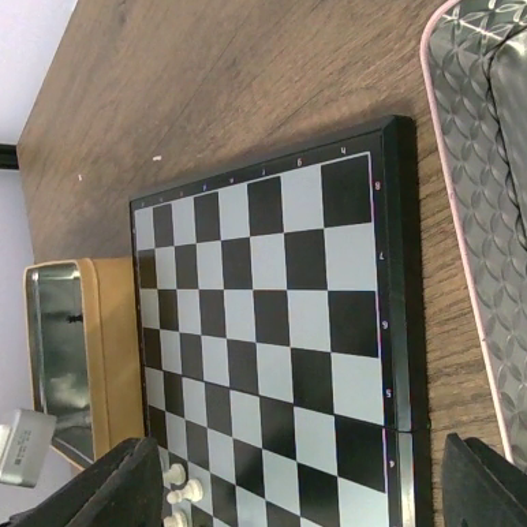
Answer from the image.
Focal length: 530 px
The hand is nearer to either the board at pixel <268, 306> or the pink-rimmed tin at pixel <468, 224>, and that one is the pink-rimmed tin.
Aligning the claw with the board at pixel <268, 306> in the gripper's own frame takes 1.8 cm left and 7.4 cm down.
